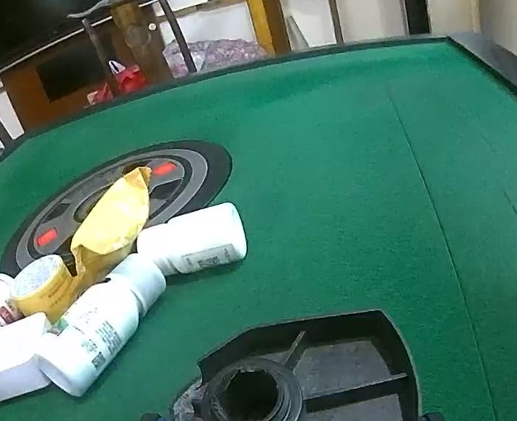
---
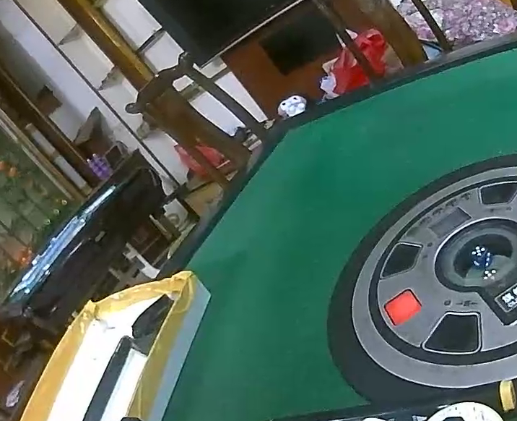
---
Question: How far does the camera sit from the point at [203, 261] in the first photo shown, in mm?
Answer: It's roughly 234 millimeters from the lens.

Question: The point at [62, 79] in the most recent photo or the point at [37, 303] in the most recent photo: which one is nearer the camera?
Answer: Pretty sure it's the point at [37, 303] in the most recent photo.

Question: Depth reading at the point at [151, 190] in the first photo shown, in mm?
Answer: Approximately 359 millimeters.

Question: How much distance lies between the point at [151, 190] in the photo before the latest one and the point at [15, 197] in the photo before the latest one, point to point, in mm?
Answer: Estimated: 238 millimeters.

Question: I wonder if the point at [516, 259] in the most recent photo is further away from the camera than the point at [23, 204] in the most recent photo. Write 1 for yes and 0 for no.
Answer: 0

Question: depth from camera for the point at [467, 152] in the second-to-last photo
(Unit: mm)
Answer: The depth is 290 millimeters.

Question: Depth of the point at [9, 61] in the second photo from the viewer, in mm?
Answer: 2889 millimeters, roughly.

